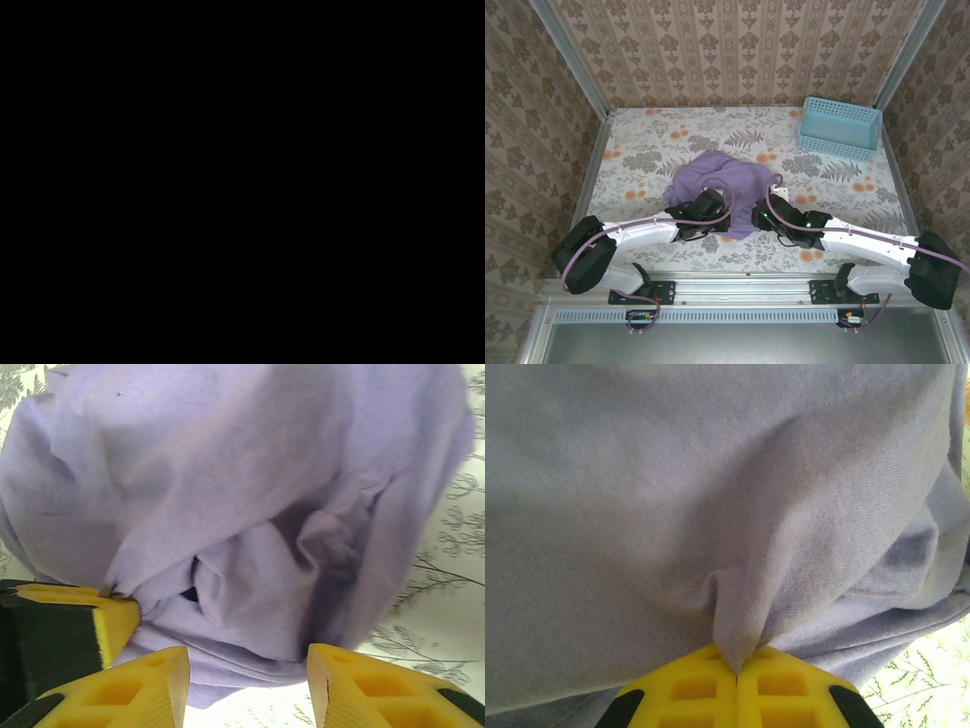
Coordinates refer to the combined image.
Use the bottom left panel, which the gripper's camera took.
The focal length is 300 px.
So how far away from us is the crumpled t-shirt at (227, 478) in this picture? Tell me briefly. Approximately 148 mm.
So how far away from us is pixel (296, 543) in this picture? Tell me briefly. Approximately 166 mm.
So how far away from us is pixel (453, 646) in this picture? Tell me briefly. Approximately 158 mm.
